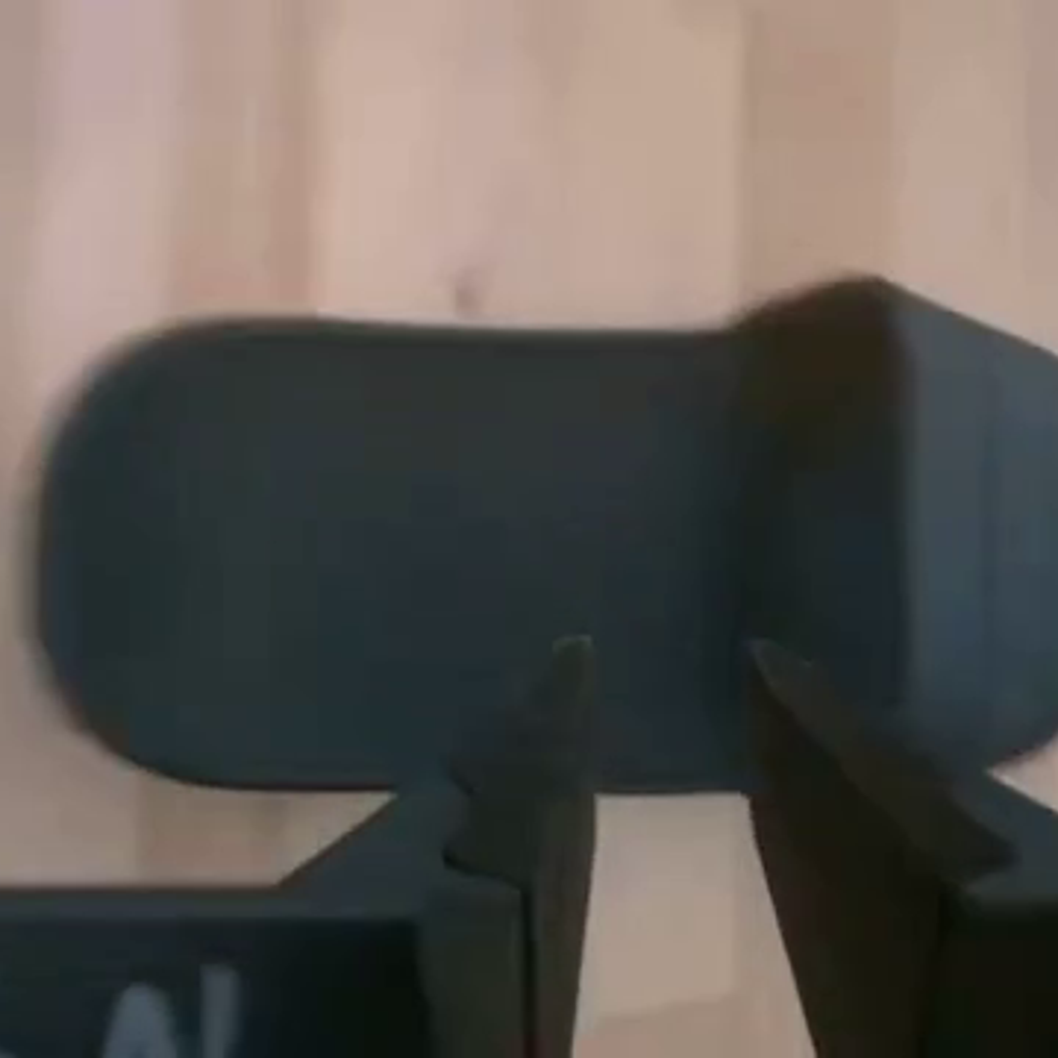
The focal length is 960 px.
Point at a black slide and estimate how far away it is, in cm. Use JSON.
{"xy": [360, 504], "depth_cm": 14.9}
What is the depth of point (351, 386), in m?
0.152
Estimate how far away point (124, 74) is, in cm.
17.3
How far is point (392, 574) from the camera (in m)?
0.149
